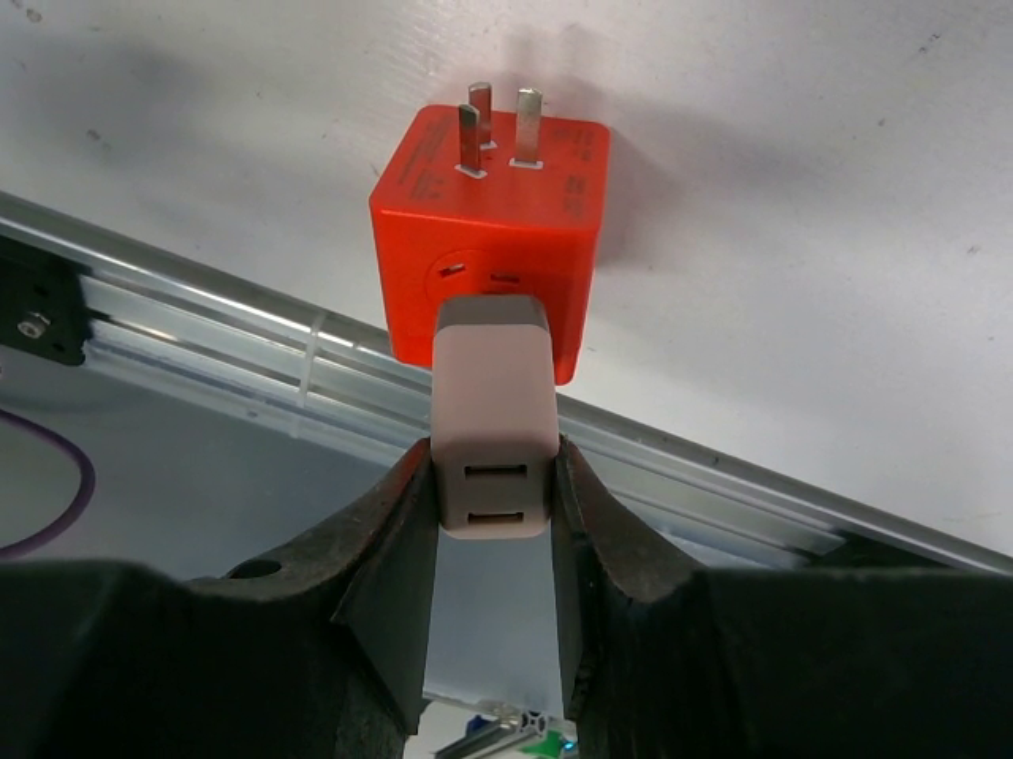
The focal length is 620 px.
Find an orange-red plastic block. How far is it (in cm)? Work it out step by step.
Location: (515, 230)
Opposite edges: (373, 227), (595, 255)
Apparent size = sqrt((595 - 373)^2 + (255 - 227)^2) = 224 px
Actual size ≈ 5.7 cm
Depth = focal length * actual size / apparent size = 620 * 5.7 / 224 = 15.8 cm
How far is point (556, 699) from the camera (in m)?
0.656
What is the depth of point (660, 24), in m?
0.168
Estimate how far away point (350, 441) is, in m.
0.339
